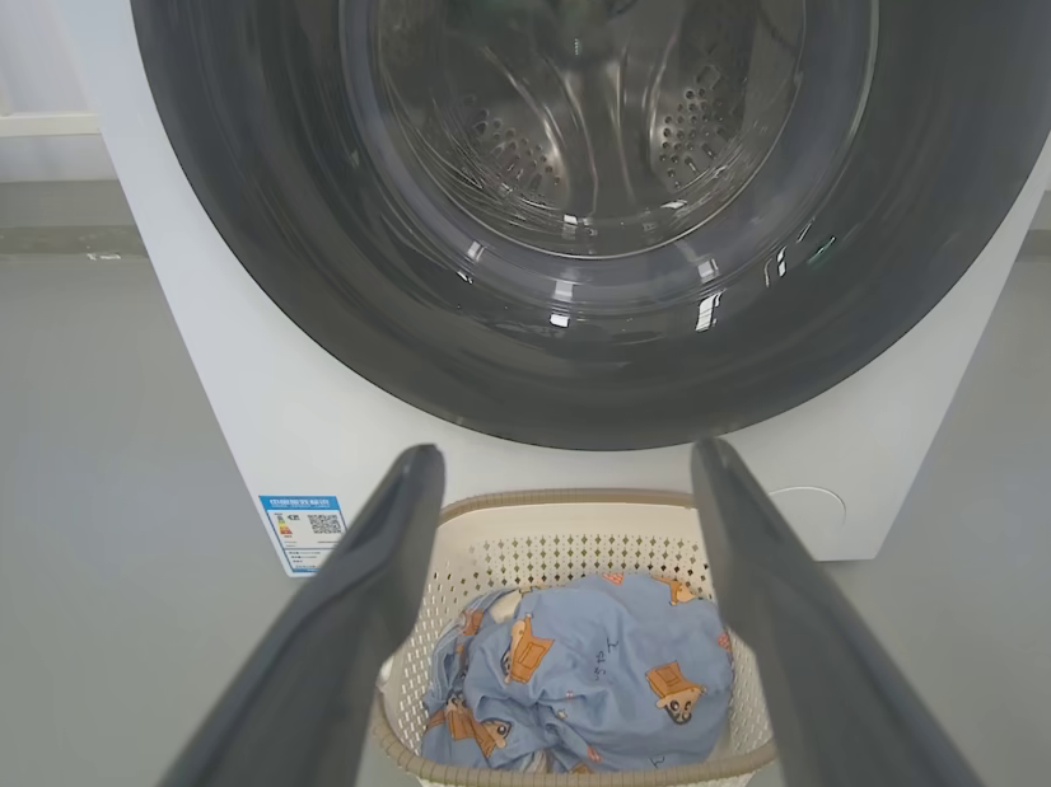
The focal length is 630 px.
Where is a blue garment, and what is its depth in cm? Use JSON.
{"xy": [582, 674], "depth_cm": 45.5}
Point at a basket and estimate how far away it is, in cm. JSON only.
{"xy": [519, 537], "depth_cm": 53.8}
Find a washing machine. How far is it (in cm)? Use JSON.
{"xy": [582, 168], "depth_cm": 43.1}
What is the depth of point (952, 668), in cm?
53.6
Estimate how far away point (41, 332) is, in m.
0.96
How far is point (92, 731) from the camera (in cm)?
48.5
